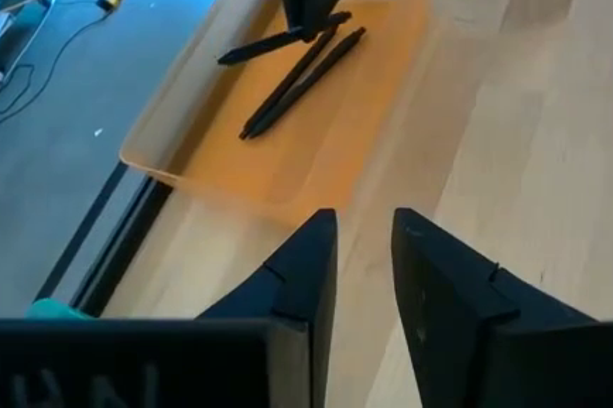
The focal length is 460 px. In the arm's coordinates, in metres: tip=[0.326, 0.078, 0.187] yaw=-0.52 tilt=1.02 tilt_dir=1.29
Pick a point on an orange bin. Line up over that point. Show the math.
Orange bin: pixel (219, 132)
Spot straight below the gripper: (462, 383)
Gap right in the picture ≈ -0.186 m
Gap up in the picture ≈ 0.229 m
Picture right, in the arm's axes = (cos(yaw), sin(yaw)) = (cos(-0.52), sin(-0.52)) = (0.868, -0.497)
Picture up, in the arm's axes = (-sin(yaw), cos(yaw)) = (0.497, 0.868)
Move = gap right * picture right + gap up * picture up = -0.186 * (0.868, -0.497) + 0.229 * (0.497, 0.868) = (-0.048, 0.291) m
Goal = tip + move = (0.326, 0.078) + (-0.048, 0.291) = (0.278, 0.369) m
Length of the move = sqrt((-0.048)^2 + 0.291^2) = 0.295 m
Lined up already (within 0.02 m)? 0.295 >= 0.02, so no
